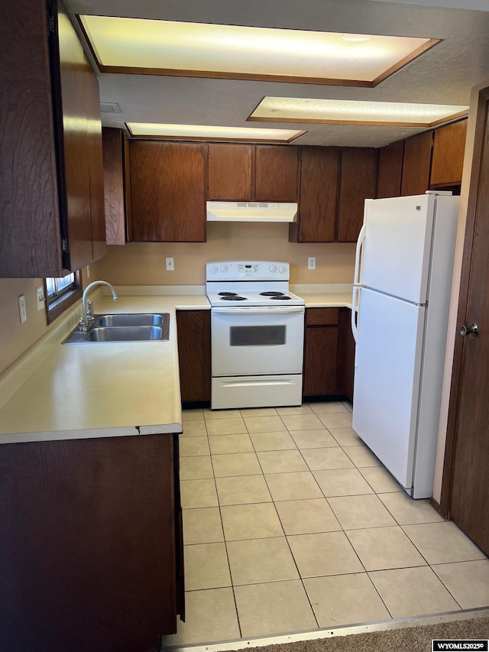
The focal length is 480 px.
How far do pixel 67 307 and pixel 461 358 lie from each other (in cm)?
228

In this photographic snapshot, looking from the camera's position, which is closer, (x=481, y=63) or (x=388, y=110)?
(x=481, y=63)

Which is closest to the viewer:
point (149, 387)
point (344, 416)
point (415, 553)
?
point (149, 387)

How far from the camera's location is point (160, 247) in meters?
4.18

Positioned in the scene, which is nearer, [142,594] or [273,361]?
[142,594]

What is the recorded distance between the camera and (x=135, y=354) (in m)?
2.35

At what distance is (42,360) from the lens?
221 centimetres

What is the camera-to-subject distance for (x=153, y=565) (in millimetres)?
1602

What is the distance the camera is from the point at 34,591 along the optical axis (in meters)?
1.54

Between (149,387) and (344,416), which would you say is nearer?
(149,387)

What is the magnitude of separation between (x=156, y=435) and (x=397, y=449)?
171 centimetres

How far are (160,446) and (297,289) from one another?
10.1 feet

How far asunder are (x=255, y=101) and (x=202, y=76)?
1.61 feet

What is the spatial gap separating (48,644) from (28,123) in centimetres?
165

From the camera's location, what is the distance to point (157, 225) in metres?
3.84

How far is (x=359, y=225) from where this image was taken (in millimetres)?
4109

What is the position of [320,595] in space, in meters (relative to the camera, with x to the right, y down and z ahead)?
(0.32, 1.12, 1.97)

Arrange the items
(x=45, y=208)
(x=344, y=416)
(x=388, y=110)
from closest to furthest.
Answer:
1. (x=45, y=208)
2. (x=388, y=110)
3. (x=344, y=416)

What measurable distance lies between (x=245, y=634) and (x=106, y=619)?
53cm

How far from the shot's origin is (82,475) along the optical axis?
59.9 inches

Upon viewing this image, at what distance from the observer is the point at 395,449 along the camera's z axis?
2.76 m

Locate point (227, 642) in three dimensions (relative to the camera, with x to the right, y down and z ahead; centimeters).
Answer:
(-6, 116, 174)

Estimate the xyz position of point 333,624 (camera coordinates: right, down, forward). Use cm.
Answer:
(34, 115, 183)
